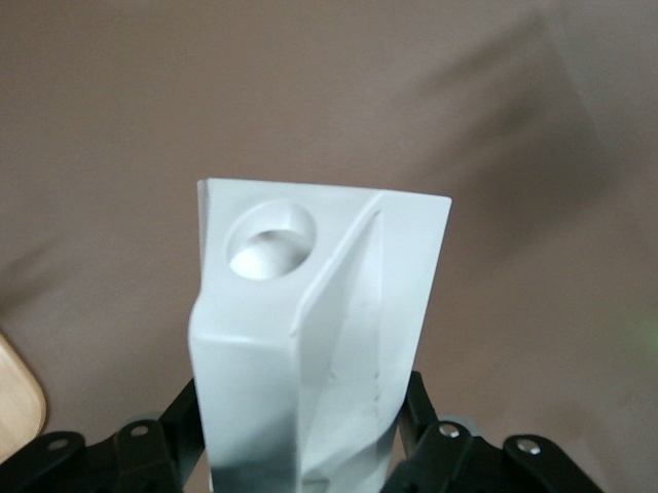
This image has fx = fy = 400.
how far away is pixel 233,466 from pixel 470,416
(in inches) A rough figure will do. Digits only. Answer: 22
Pick the farther one: pixel 233,466 or pixel 134,414. Answer: pixel 134,414
Where along the depth axis is pixel 517,318, counting from the camera? (in inches) A rough figure will do. Digits only. Answer: 24
What's the distance from my viewpoint to pixel 470,416? (in inches) A rough figure will do. Digits only. Answer: 24
Tell me the distance from the viewpoint to pixel 435,171. (in inches) A rough figure will do. Digits only. Answer: 23
distance from pixel 134,414 to pixel 619,17? (in inches) A rough figure will do. Digits only. Answer: 36
Estimate depth: pixel 619,17. (in inches) A rough figure will do. Digits only. Answer: 24
